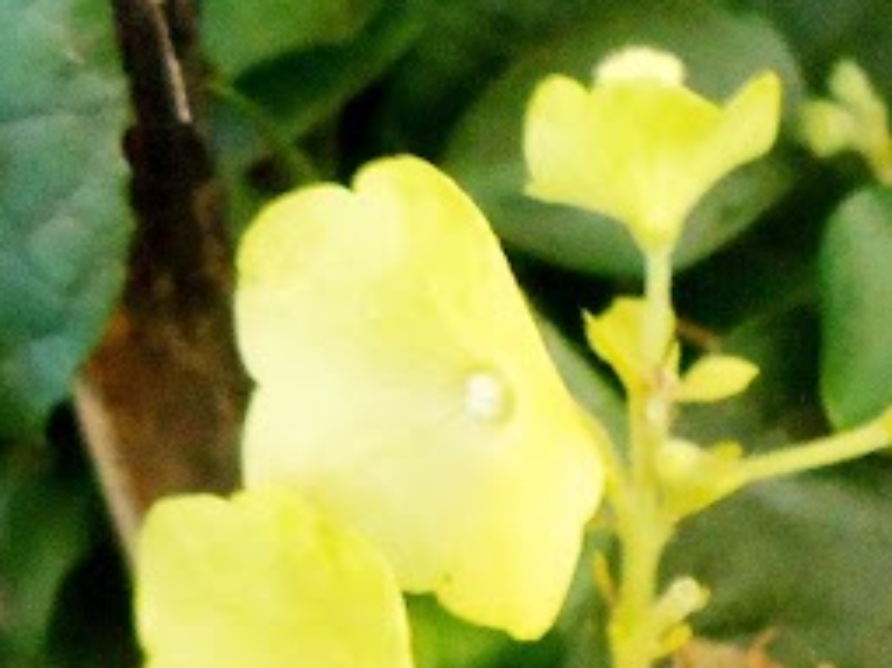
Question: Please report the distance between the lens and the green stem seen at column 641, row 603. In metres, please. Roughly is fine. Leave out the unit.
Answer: 0.12

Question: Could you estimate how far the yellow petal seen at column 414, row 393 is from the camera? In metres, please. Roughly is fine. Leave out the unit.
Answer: 0.12

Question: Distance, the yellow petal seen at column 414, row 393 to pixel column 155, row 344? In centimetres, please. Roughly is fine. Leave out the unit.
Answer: 3

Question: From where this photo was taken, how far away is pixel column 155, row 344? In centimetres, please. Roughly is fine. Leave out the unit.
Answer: 14

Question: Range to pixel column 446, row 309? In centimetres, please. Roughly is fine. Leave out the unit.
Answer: 11

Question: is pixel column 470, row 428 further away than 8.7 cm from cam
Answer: yes

